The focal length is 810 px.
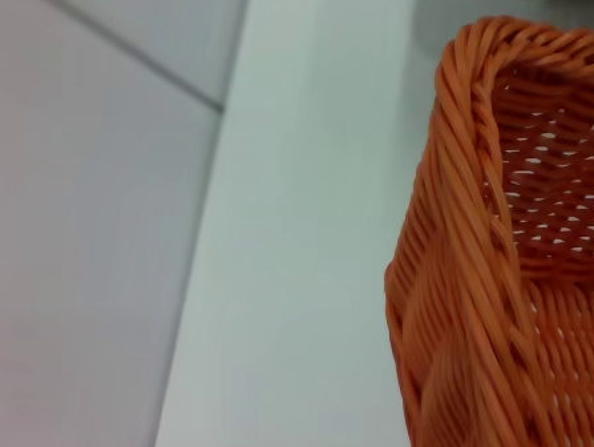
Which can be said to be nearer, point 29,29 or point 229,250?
point 29,29

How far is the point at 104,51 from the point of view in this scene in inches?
17.32

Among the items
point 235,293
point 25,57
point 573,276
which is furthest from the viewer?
point 235,293

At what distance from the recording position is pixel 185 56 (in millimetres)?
492

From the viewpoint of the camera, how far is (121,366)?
1.476 ft

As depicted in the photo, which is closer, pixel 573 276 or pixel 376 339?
pixel 573 276

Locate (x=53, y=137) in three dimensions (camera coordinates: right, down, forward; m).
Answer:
(-0.122, -0.043, 0.410)

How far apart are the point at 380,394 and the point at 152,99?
0.693 feet

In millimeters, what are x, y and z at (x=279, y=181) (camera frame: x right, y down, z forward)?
(-10, -25, 476)

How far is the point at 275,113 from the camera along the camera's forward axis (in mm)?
492

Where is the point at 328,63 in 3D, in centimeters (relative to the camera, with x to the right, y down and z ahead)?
(1.9, -9.6, 47.9)

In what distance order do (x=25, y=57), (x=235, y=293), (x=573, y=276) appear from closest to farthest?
(x=573, y=276), (x=25, y=57), (x=235, y=293)

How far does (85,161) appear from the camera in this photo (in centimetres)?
42.8

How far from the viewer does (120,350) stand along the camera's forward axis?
448 mm

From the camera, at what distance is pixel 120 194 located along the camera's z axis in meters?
0.448

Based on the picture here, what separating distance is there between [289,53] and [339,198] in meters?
0.108

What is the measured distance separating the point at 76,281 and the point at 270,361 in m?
0.112

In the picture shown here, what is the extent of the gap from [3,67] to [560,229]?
0.261 metres

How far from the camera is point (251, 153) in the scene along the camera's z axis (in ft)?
1.621

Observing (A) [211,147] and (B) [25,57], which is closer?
(B) [25,57]

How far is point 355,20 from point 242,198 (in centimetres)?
12.6

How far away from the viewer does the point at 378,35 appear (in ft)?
1.524

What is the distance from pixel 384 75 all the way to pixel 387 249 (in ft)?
0.335
